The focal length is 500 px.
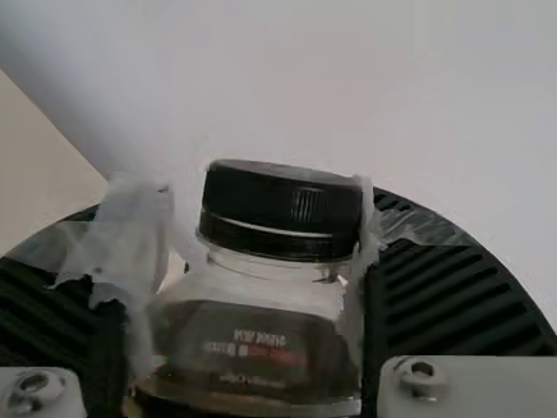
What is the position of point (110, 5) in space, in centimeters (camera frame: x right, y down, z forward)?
(-15.0, -18.2, 43.9)

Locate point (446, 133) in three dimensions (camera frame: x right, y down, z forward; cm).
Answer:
(18.5, -8.3, 54.1)

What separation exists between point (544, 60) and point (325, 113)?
0.220 m

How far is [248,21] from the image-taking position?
0.445 m

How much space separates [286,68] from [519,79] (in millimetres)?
231

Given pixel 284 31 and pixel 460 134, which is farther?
pixel 460 134

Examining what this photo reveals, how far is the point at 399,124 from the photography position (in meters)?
0.538

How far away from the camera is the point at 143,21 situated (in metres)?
0.451

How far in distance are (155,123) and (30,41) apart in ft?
0.488

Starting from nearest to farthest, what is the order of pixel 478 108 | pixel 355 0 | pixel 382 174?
pixel 355 0
pixel 478 108
pixel 382 174

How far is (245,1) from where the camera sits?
16.88 inches

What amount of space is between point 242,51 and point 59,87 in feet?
0.665

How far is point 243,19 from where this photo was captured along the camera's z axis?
44.4 cm

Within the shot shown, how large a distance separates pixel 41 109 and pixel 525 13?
0.495m

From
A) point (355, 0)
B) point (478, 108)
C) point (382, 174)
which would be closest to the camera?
point (355, 0)

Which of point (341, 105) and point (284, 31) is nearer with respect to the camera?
point (284, 31)

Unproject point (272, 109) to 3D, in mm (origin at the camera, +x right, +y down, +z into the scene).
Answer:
(-6, -108, 535)

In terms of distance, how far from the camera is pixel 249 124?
0.558 meters

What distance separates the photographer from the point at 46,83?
0.517 meters

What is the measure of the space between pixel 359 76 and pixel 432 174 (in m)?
0.175

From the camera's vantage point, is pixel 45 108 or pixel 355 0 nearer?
pixel 355 0

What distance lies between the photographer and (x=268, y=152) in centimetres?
59.6

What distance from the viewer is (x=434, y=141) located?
0.553 meters
